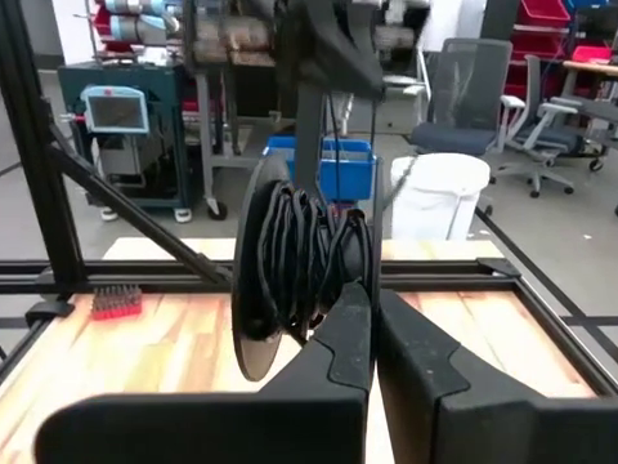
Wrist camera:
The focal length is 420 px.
Input: Could you estimate how far the spot at pixel (162,161) is from the camera?
Output: Approximately 2.69 meters
Input: The spot at pixel (501,245) — depth?
Output: Approximately 2.43 meters
Input: Out of the spot at pixel (359,161) and the spot at pixel (84,197), which is closer in?
Output: The spot at pixel (359,161)
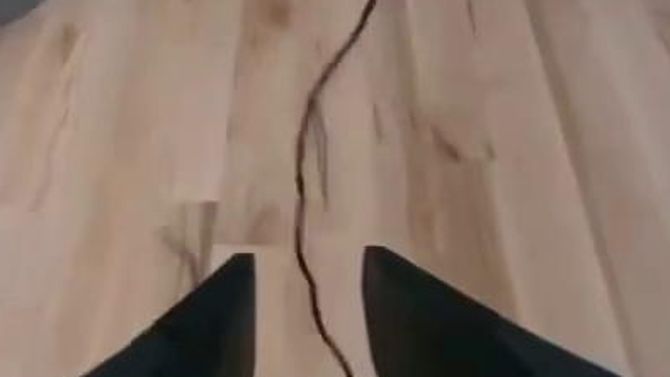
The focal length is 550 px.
Input: Could you estimate how far the spot at pixel (271,338) is from the camera?
Output: Approximately 0.31 meters
Input: The spot at pixel (493,204) — depth?
Output: Approximately 0.35 meters
Input: Out of the spot at pixel (322,208) and the spot at pixel (517,4), which is closer in?
Output: The spot at pixel (322,208)
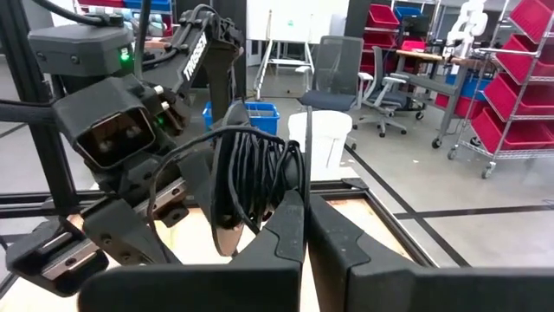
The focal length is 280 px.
Input: Could you estimate how far the spot at pixel (317,124) is from the camera?
Output: Approximately 1.82 meters
Input: The spot at pixel (286,256) — depth?
Output: Approximately 0.06 meters
Input: Out of the spot at pixel (20,257) and the spot at pixel (321,44), which is closer in?
Output: The spot at pixel (20,257)
